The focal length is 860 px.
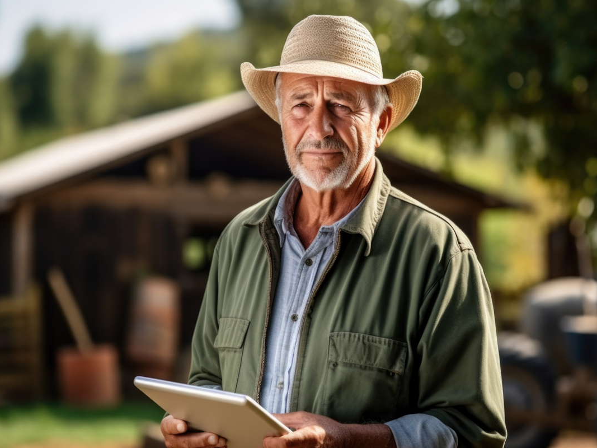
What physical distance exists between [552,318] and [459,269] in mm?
8109

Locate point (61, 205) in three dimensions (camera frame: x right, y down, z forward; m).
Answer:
(-3.51, -0.27, 12.74)

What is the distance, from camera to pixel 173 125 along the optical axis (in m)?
14.2

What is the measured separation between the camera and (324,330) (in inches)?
93.8

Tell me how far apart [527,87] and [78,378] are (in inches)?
287

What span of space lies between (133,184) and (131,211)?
0.42 m

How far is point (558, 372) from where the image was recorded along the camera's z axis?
9.92m

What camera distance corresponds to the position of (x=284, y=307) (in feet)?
8.28

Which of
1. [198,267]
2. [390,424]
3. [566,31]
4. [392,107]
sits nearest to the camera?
[390,424]

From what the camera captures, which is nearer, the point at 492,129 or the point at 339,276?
the point at 339,276

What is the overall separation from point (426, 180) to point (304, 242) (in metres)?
11.9

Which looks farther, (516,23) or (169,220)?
(169,220)

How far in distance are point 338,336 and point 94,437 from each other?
7.82 metres

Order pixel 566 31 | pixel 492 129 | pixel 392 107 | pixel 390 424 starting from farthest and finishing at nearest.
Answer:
pixel 492 129 → pixel 566 31 → pixel 392 107 → pixel 390 424

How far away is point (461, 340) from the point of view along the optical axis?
226 centimetres

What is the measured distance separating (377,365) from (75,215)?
36.4 ft

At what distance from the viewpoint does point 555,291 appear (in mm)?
10244

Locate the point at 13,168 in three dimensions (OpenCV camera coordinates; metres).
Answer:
(-6.38, -1.24, 19.18)

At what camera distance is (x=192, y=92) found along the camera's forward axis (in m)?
55.6

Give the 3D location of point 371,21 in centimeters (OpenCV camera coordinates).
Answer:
(106, -296, 1259)

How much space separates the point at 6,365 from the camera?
12128mm

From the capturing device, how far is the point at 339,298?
2376 mm

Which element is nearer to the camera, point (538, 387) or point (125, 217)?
point (538, 387)
